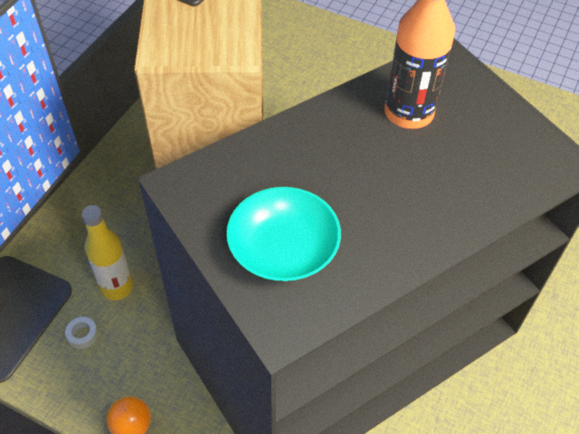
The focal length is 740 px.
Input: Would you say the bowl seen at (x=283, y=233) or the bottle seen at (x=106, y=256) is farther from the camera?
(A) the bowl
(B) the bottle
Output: B
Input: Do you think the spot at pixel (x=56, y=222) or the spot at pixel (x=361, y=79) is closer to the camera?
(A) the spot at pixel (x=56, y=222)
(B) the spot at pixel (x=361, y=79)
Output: B
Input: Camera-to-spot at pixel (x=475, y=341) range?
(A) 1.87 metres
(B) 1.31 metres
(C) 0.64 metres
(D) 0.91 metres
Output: B
